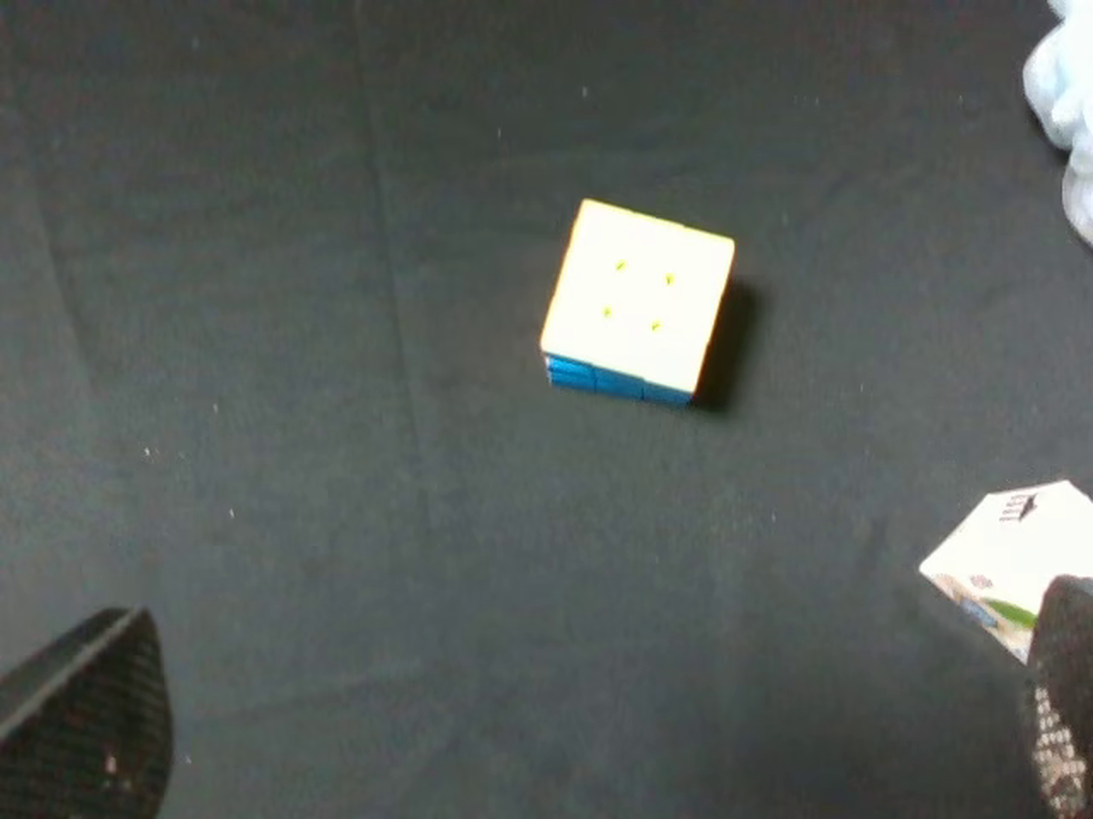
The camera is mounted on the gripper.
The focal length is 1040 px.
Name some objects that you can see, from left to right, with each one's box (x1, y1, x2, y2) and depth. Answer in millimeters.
- rubik's cube: [540, 200, 734, 404], 366 mm
- white carton: [921, 481, 1093, 662], 348 mm
- light blue plush toy: [1023, 0, 1093, 246], 374 mm

